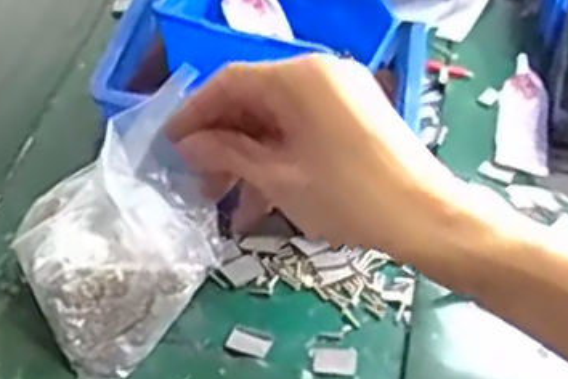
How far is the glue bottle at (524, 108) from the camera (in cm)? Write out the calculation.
Opposite edges: (522, 53), (522, 173)
Physical span ≈ 9.3 cm
Span in the image = 173 - 53 = 120 px
Focal length ≈ 910 px
Depth = focal length · physical span / span in the image = 910 · 9.3 / 120 = 70.5 cm
